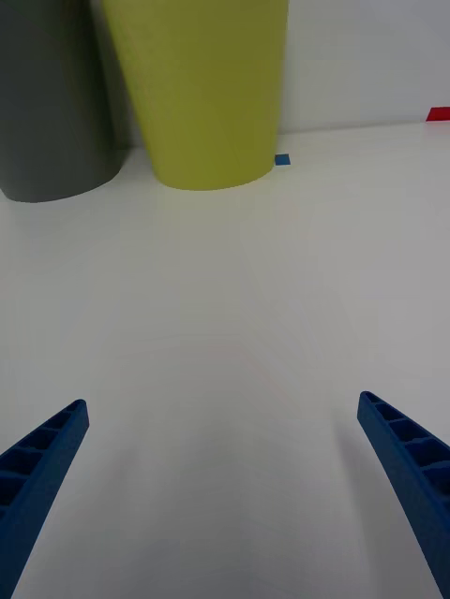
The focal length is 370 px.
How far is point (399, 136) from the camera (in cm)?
51.2
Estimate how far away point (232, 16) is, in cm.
31.3
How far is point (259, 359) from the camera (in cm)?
22.7
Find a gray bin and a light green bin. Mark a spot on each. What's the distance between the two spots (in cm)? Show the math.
Gray bin: pixel (52, 94), depth ≈ 37.4 cm
Light green bin: pixel (202, 84), depth ≈ 35.0 cm
Gap in the image plane ≈ 15.6 cm
Depth gap = 37.4 − 35.0 = 2.4 cm
Straight-line distance = √(gap in the image plane² + depth gap²) = √(15.6² + 2.4²) = 15.8 cm
